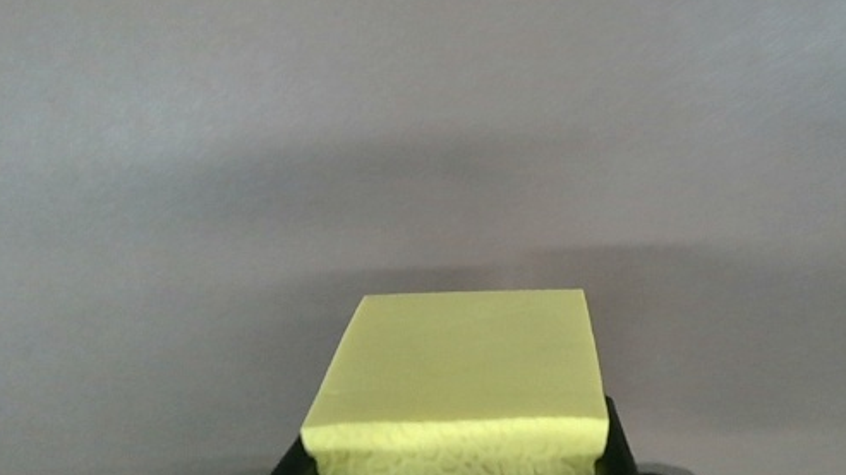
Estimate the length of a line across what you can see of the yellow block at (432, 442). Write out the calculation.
Physical size: about 5.9 cm
Edge pixels: (304, 442), (604, 442)
Apparent size = 604 - 304 = 300 px
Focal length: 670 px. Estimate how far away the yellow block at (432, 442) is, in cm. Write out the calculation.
Distance = focal length * physical size / apparent size = 670 * 5.9 / 300 = 13.2 cm
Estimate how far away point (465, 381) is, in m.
0.140
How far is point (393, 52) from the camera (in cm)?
24.7
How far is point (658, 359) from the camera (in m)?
0.252
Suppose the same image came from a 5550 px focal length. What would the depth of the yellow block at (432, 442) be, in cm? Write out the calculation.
Distance = focal length * physical size / apparent size = 5550 * 5.9 / 300 = 109.2 cm
